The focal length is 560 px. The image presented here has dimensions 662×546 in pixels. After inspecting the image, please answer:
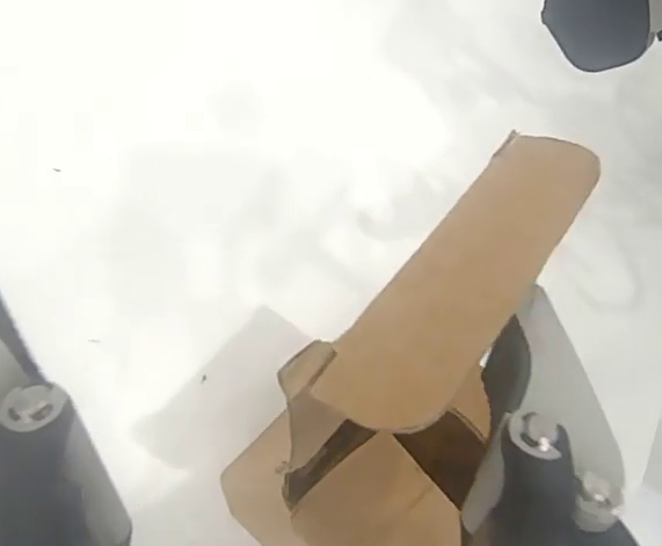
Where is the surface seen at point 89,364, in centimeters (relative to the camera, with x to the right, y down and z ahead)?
(-9.9, 3.8, 22.1)

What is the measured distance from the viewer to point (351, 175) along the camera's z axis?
0.292 meters

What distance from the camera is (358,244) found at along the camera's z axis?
0.924 feet

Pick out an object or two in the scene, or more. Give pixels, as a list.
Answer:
- carton [373, 526]

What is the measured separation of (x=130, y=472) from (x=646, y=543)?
742 millimetres

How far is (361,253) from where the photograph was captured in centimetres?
28.1

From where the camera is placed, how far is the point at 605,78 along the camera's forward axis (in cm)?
39.0

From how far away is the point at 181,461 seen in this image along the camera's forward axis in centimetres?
22.3

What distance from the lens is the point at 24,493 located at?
69 millimetres

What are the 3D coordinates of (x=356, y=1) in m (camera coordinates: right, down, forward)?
(0.015, -0.159, 0.327)

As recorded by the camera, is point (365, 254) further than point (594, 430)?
Yes

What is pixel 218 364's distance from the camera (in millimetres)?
240

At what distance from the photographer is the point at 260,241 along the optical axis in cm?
26.3

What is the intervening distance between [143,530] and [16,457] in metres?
0.160

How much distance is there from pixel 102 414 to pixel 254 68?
18.7 cm

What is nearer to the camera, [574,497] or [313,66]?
[574,497]

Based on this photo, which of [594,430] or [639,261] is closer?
[594,430]

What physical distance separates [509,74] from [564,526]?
1.092 ft
